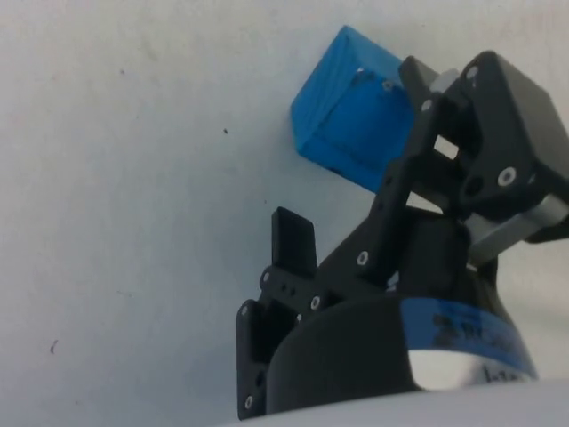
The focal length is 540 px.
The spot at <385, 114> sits 23 centimetres from the camera.
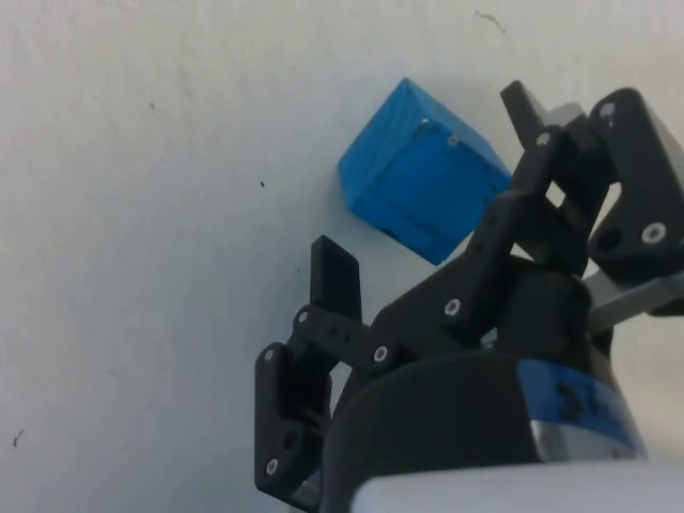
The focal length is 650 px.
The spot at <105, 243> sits 32 centimetres from the camera.
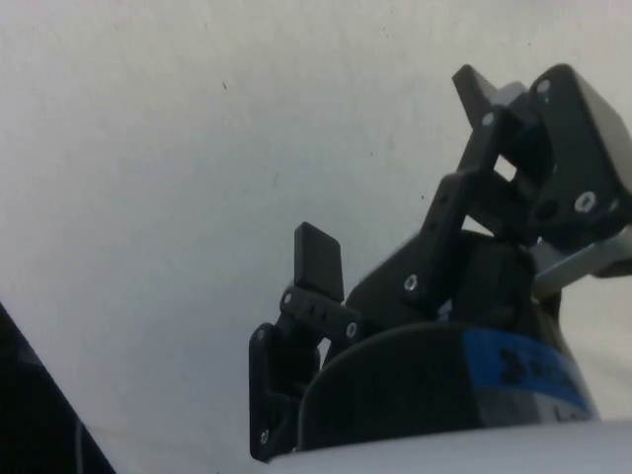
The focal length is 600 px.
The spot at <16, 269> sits 57 centimetres from the camera.
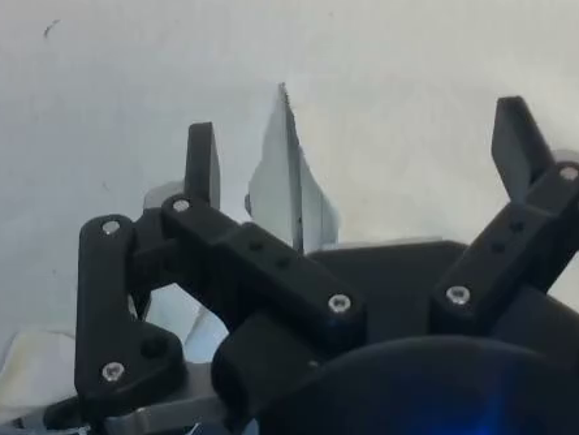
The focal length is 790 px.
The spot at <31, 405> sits 71 centimetres from the camera.
